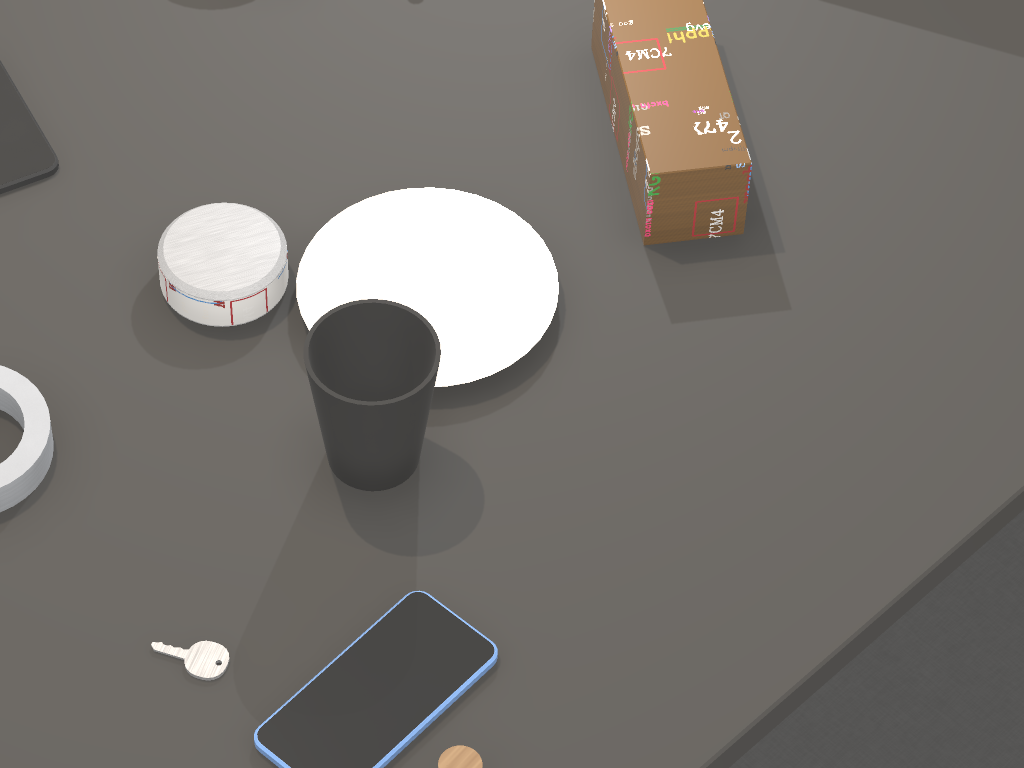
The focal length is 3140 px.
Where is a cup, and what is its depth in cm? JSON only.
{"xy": [372, 369], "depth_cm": 198.5}
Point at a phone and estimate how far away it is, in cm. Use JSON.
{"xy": [379, 690], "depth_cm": 188.0}
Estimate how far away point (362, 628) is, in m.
1.92
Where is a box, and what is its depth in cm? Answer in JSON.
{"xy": [672, 118], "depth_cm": 209.4}
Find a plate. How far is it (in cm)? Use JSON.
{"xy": [438, 273], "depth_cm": 209.2}
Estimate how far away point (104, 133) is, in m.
2.17
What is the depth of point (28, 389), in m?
2.00
